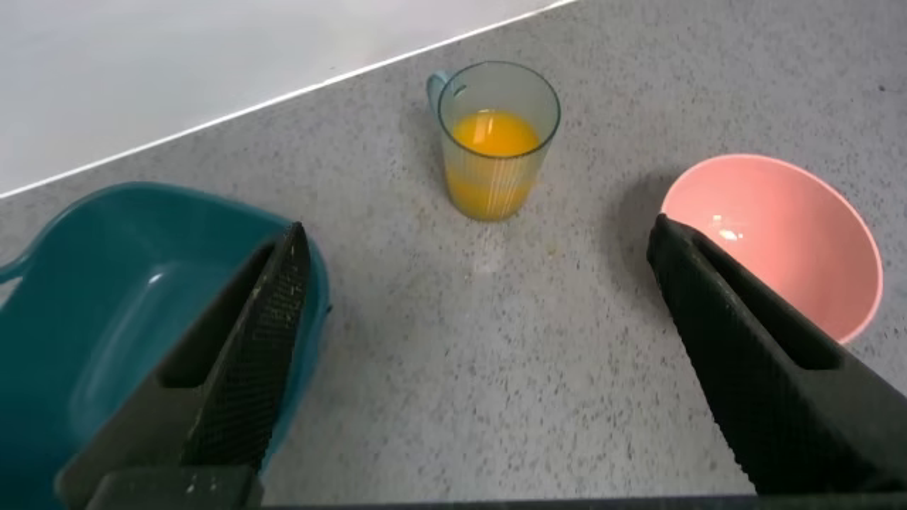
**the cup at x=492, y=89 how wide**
About 8.1 cm, judging by the image.

